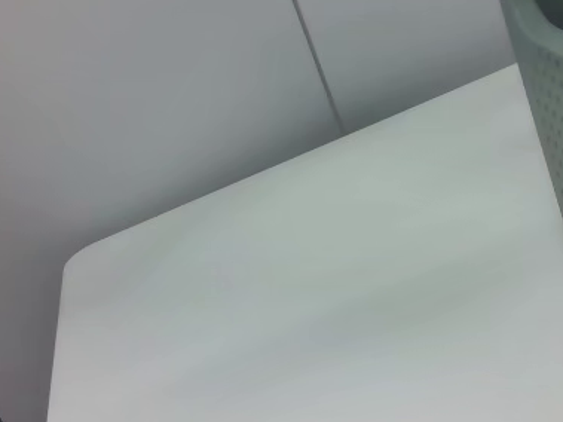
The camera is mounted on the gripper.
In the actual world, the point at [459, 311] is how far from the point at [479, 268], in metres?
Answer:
Roughly 0.042 metres.
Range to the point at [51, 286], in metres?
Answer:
0.831 metres, roughly.
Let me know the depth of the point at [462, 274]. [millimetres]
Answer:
Its depth is about 545 millimetres.
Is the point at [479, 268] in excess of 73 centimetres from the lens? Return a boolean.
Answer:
False
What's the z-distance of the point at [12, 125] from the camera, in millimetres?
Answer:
Roughly 769 millimetres from the viewpoint.
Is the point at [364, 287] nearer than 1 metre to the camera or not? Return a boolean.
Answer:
True
